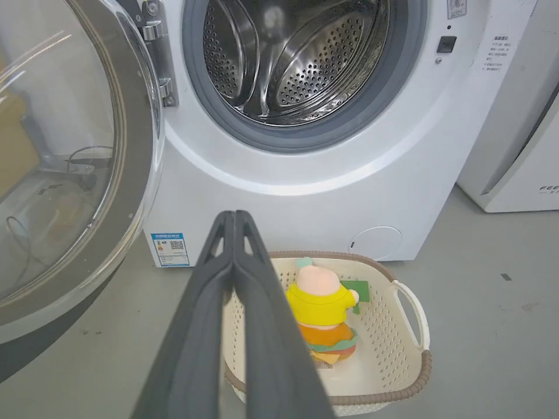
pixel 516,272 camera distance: 73 centimeters
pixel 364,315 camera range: 54 centimeters
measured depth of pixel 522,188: 82 centimeters
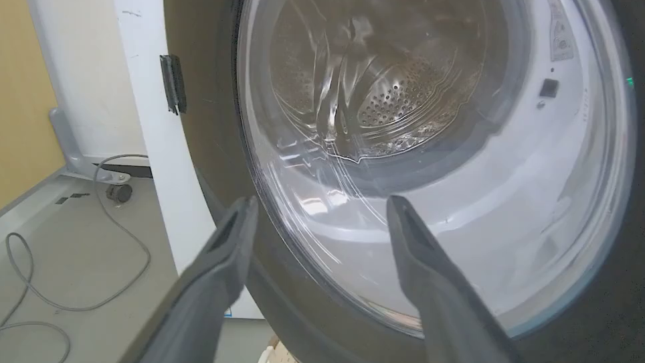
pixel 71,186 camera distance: 100 centimeters
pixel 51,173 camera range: 91 centimeters
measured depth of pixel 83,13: 82 centimeters
